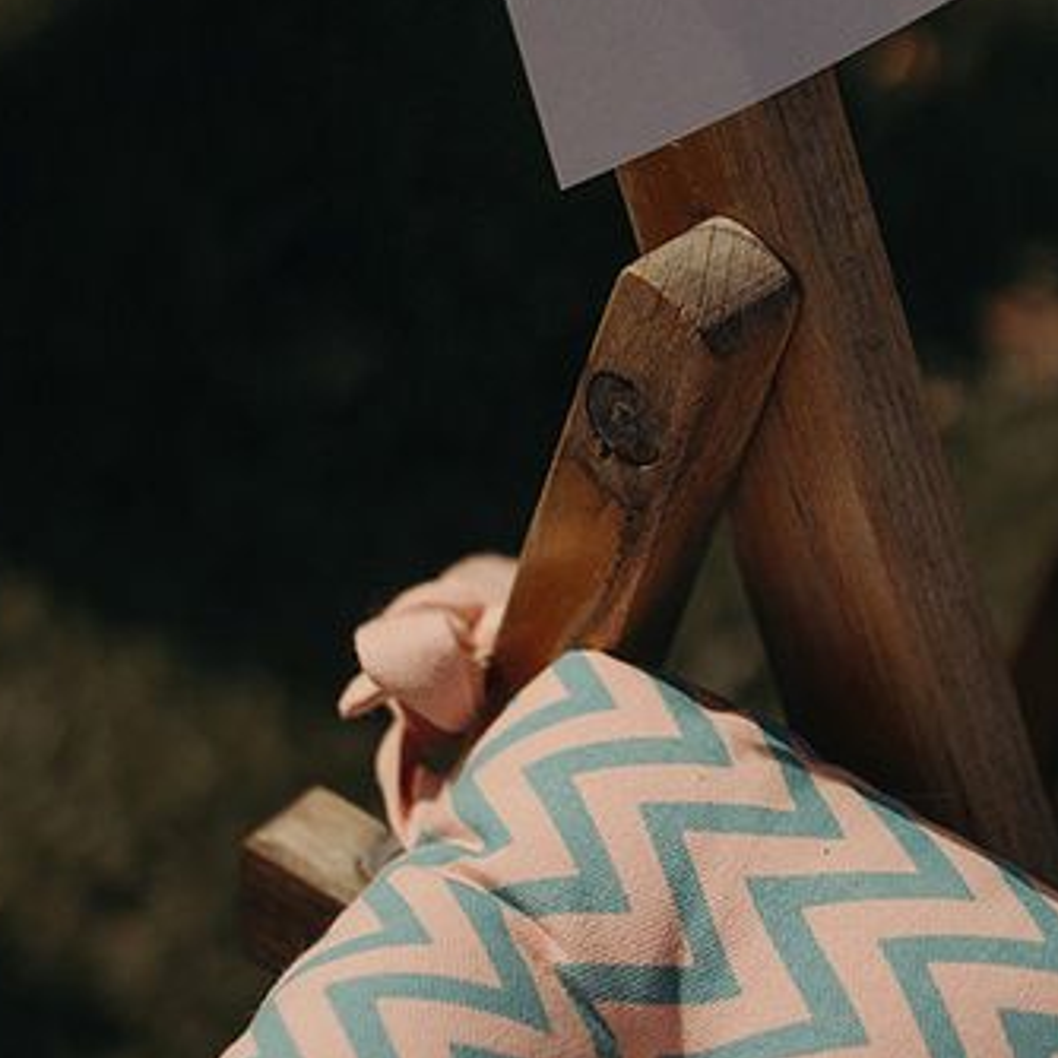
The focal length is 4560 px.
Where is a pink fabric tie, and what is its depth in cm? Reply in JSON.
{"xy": [432, 682], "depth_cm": 87.2}
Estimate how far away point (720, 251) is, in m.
0.814
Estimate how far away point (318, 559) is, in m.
1.443
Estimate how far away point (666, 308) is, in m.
0.808
